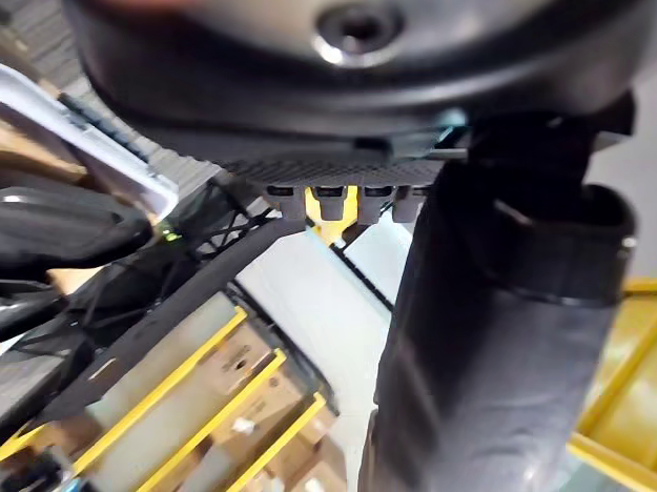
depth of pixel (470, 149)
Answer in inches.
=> Estimated at 2 inches.
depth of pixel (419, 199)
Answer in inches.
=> Estimated at 5 inches.
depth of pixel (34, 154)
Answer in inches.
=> Estimated at 13 inches.
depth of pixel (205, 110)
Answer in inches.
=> Estimated at 2 inches.
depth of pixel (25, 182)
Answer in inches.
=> Estimated at 13 inches.
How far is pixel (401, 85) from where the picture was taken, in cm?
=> Pixel (401, 85) sits about 4 centimeters away.
